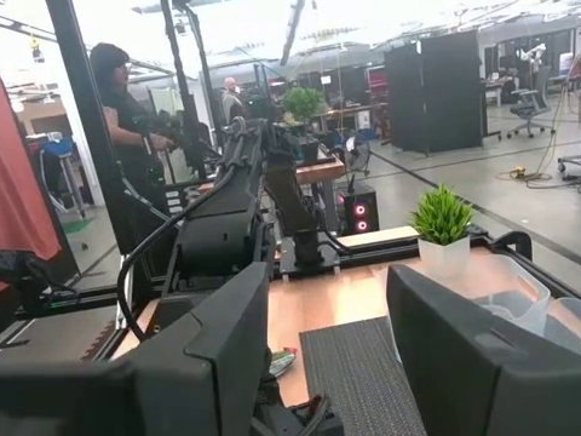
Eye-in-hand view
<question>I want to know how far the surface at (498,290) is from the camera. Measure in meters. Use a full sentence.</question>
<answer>The camera is separated from the surface at (498,290) by 0.63 meters.</answer>
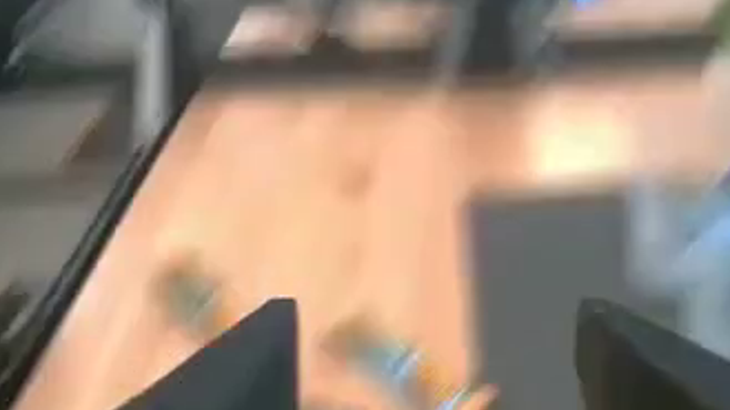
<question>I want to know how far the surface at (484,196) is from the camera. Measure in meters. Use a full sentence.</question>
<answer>The camera is separated from the surface at (484,196) by 0.63 meters.</answer>
